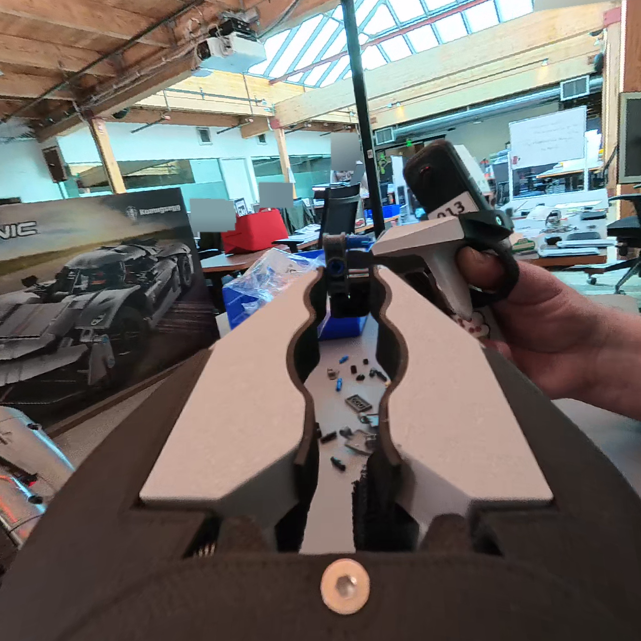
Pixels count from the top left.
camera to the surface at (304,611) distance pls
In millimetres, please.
48
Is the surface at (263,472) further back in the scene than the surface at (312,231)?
no
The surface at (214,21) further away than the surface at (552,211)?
yes
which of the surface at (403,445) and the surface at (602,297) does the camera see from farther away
surface at (602,297)
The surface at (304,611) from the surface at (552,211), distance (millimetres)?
2627
